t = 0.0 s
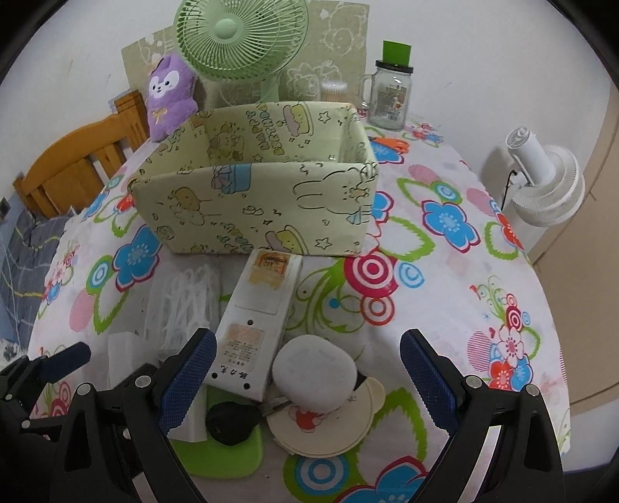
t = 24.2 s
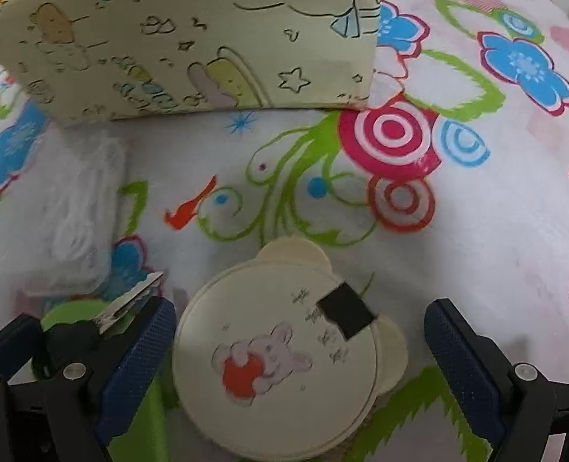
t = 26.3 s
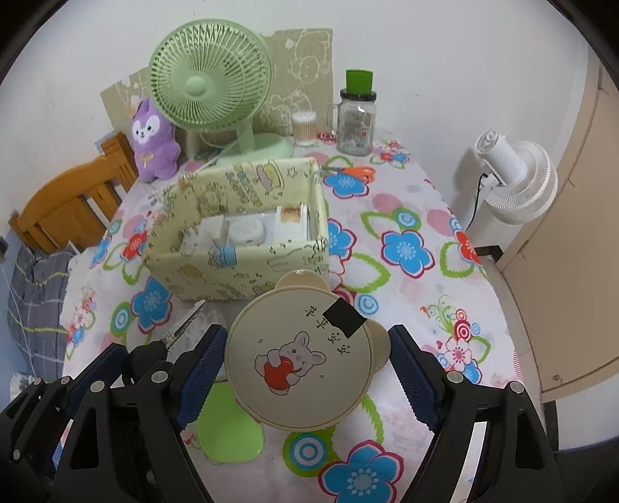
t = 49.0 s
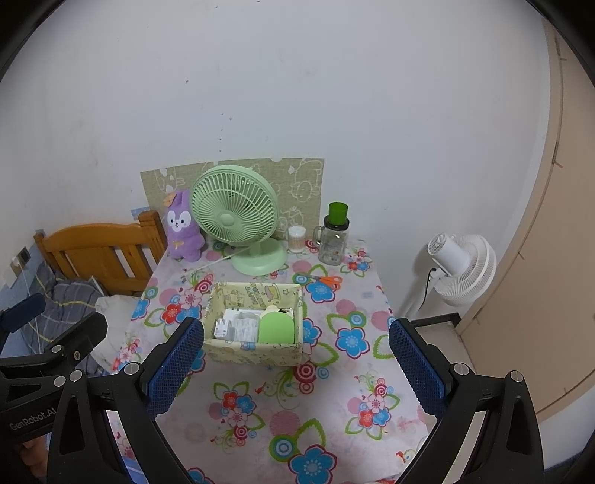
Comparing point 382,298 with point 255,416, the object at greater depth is point 382,298.
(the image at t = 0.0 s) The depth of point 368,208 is 166 mm.
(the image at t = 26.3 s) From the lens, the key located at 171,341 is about 113 mm away.
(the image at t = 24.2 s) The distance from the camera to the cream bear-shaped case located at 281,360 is 107 mm.
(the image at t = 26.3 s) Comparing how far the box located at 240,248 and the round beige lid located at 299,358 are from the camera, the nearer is the round beige lid.
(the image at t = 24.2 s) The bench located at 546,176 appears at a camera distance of 129 mm.
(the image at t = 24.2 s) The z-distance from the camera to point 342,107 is 152 mm.
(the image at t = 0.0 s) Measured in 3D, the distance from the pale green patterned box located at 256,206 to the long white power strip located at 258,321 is 82 mm.
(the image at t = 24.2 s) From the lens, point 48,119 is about 191 mm away.
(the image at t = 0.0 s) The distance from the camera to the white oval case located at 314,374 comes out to 135 mm.
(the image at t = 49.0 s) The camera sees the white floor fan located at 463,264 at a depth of 658 mm.
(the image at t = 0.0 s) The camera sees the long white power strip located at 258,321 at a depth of 160 mm.
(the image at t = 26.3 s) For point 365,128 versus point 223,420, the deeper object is point 365,128.
